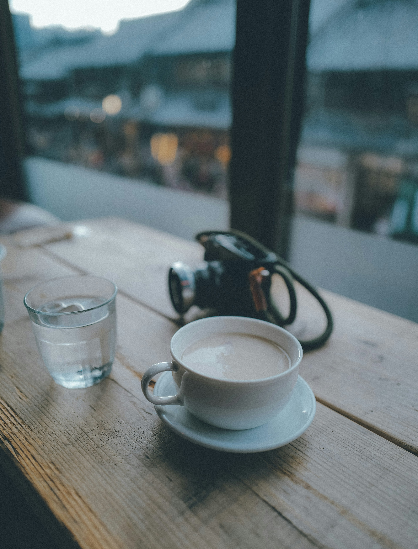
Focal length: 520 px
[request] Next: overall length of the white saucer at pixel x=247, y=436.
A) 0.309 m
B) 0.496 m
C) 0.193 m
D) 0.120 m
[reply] D) 0.120 m
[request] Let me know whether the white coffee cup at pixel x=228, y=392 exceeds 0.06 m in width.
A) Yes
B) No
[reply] A) Yes
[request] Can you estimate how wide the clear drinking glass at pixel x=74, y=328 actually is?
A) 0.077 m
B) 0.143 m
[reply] A) 0.077 m
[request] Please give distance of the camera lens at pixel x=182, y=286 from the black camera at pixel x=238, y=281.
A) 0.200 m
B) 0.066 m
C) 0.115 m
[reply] B) 0.066 m
